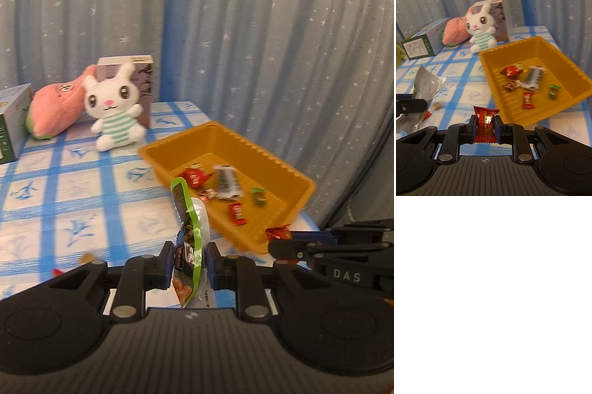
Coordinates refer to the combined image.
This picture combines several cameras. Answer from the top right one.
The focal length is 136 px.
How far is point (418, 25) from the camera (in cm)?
107.8
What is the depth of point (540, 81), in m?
0.35
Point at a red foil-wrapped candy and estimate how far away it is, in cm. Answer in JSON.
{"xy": [486, 125], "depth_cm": 13.7}
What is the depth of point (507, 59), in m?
0.42
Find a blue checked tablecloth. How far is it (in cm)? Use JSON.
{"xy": [467, 91], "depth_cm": 39.6}
